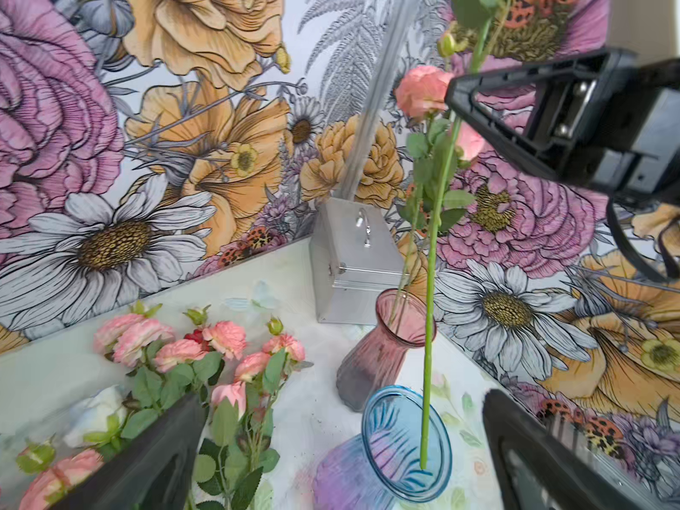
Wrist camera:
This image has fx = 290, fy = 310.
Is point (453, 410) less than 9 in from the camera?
No
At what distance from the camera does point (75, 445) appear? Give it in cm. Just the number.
35.9
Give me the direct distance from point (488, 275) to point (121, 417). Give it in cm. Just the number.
71.8
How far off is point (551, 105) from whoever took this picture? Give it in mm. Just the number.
164
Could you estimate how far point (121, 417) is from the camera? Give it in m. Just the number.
0.391
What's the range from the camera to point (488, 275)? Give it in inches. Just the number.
26.5
